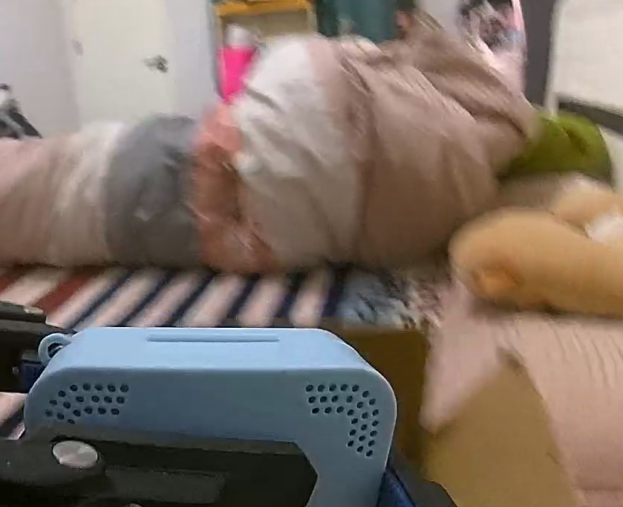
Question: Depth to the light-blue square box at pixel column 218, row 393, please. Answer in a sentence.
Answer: The camera sees the light-blue square box at pixel column 218, row 393 at a depth of 8 cm.

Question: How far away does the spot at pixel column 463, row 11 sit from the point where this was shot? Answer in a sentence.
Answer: The distance from the camera to the spot at pixel column 463, row 11 is 240 cm.

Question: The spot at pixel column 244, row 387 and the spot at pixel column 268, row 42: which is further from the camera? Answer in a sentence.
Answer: From the camera's viewpoint, the farther of the spot at pixel column 244, row 387 and the spot at pixel column 268, row 42 is the spot at pixel column 268, row 42.

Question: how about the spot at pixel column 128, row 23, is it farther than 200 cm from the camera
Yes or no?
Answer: yes

